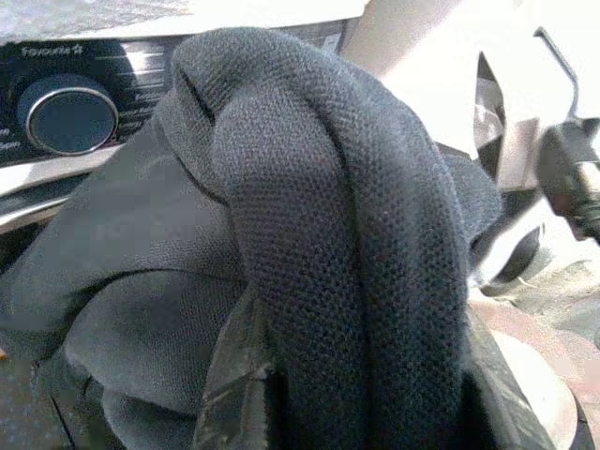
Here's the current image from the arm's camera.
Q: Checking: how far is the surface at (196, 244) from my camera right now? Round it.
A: Somewhere near 4 inches.
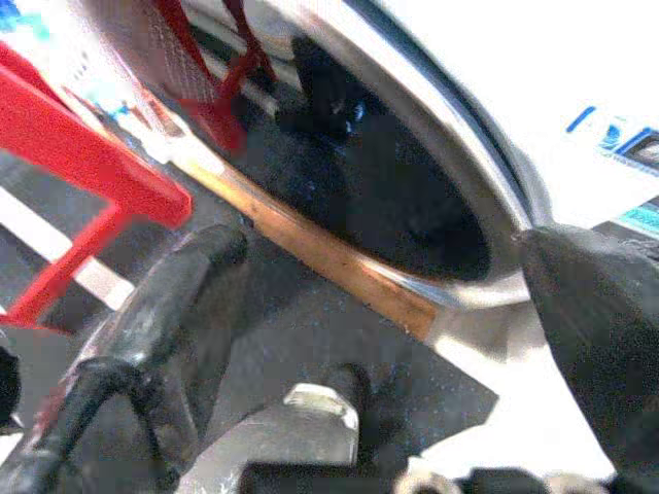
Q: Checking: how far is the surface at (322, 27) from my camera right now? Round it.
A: Somewhere near 7 inches.
